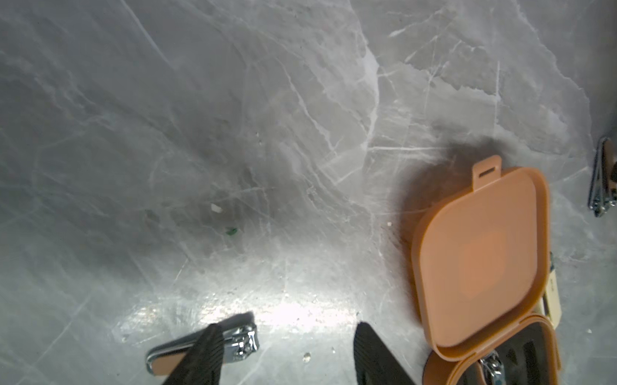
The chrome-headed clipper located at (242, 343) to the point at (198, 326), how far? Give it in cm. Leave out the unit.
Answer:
2.6
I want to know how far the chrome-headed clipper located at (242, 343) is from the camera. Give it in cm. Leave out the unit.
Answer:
13.7
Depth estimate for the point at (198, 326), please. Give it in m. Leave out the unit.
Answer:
0.128
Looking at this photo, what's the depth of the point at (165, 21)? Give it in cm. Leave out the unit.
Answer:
11.0
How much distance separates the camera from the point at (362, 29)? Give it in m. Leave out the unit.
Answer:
0.142
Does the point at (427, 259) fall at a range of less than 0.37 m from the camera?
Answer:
yes
